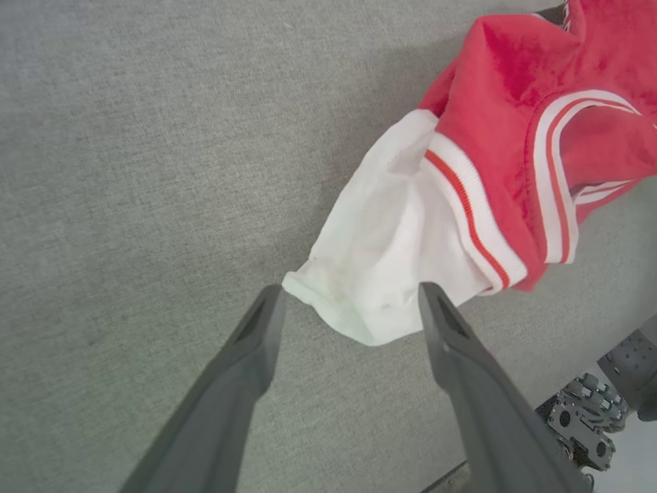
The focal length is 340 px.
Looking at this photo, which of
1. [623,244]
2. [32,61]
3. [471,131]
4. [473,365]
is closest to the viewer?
[473,365]

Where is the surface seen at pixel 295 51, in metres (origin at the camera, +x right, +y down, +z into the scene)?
(-0.019, -0.116, 0.206)

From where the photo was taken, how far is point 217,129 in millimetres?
184

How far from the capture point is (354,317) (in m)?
0.145

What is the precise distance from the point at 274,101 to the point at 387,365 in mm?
168

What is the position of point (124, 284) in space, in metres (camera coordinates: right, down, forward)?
(-0.094, 0.018, 0.161)

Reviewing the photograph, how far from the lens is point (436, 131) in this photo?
0.482 feet

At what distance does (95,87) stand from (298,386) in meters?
0.180

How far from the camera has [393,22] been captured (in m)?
0.234

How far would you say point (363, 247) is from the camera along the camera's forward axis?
14.5cm

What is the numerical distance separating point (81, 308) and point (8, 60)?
12.1cm

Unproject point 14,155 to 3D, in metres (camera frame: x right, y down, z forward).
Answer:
(-0.139, -0.040, 0.156)

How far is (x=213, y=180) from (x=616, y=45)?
0.276 m

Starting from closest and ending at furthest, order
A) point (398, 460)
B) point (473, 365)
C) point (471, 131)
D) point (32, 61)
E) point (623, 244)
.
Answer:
point (473, 365) → point (471, 131) → point (32, 61) → point (398, 460) → point (623, 244)

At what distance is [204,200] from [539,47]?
0.197m

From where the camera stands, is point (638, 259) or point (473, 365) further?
point (638, 259)

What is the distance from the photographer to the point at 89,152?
165mm

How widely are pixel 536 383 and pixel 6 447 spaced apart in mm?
314

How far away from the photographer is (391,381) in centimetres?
19.9

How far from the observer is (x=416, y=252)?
138 mm

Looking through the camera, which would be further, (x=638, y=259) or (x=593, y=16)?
(x=638, y=259)

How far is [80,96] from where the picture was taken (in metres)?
0.168
